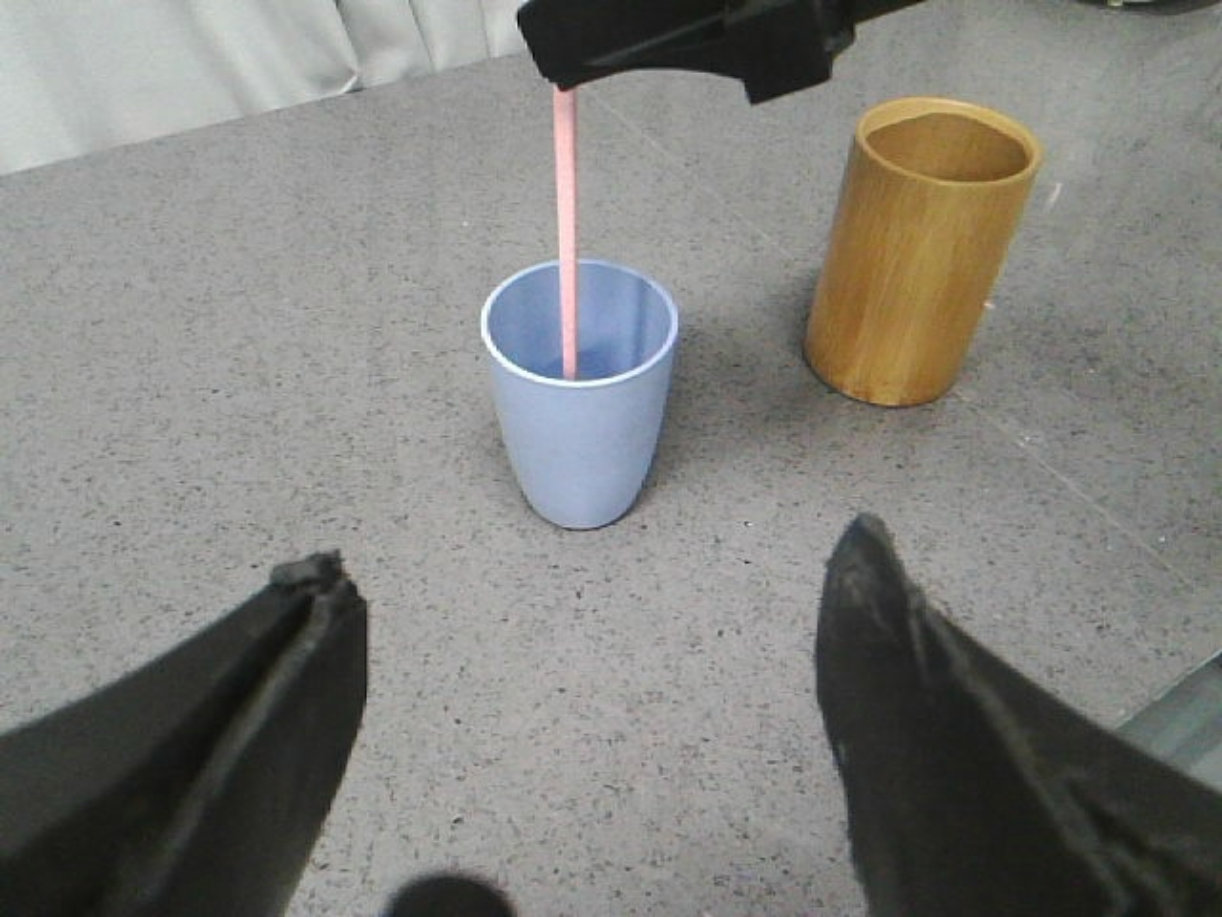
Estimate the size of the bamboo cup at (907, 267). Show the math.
Real size ≈ 15.0 cm
Opposite edges: (863, 400), (962, 103)
Apparent size = √((962 − 863)² + (400 − 103)²) = 313 px
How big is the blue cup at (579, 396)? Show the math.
Real size ≈ 11.6 cm
Opposite edges: (579, 266), (579, 528)
Apparent size = 528 − 266 = 262 px
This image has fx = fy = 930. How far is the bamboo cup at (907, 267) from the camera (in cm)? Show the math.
Distance = focal length × real size / apparent size = 930 × 15.0 / 313 = 44.6 cm
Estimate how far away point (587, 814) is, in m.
0.34
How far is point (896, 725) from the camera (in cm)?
9.4
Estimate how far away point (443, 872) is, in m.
0.33
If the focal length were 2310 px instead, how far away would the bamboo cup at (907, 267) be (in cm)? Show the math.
Distance = focal length × real size / apparent size = 2310 × 15.0 / 313 = 110.7 cm
